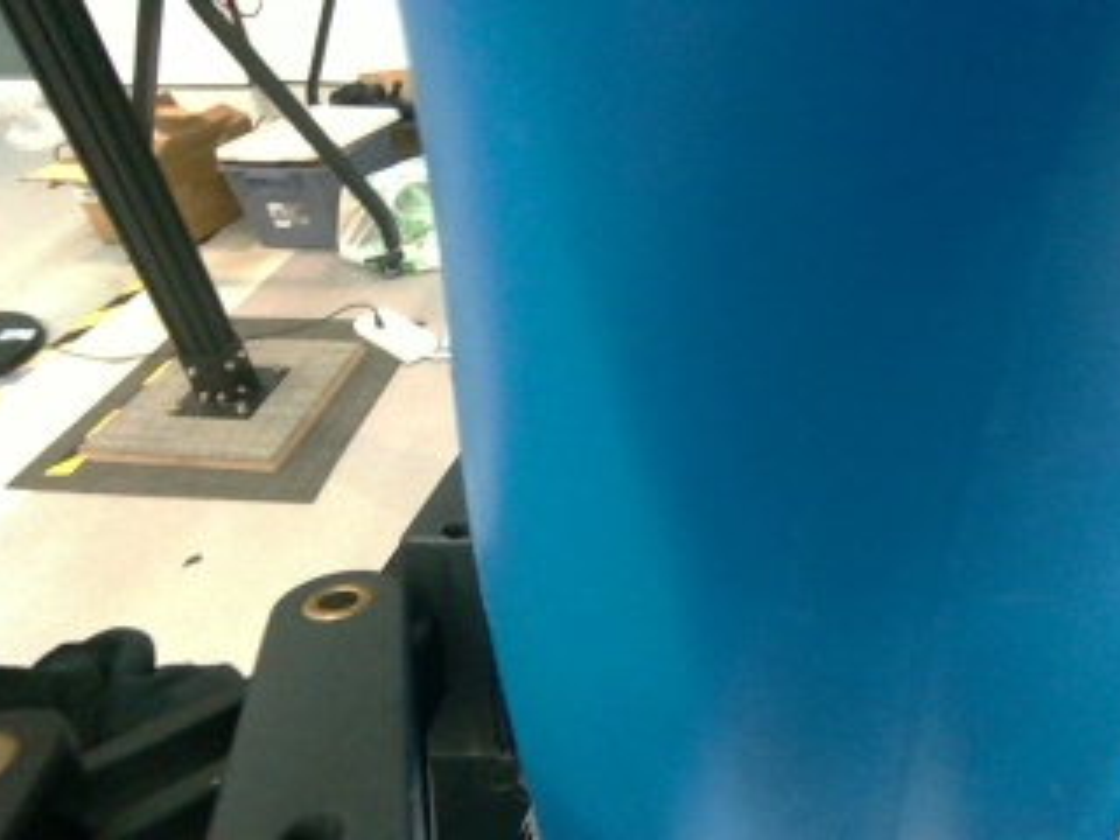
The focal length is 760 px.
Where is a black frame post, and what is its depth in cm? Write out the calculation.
Position in the image: (141, 194)
Opposite edges: (105, 216), (167, 185)
Apparent span = sqrt((167 - 105)^2 + (216 - 185)^2) = 69 px
Real span: about 12.0 cm
Depth = focal length * real span / apparent span = 760 * 12.0 / 69 = 132.2 cm
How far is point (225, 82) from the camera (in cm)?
354.0
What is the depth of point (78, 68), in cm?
124.6
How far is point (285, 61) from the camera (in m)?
3.221
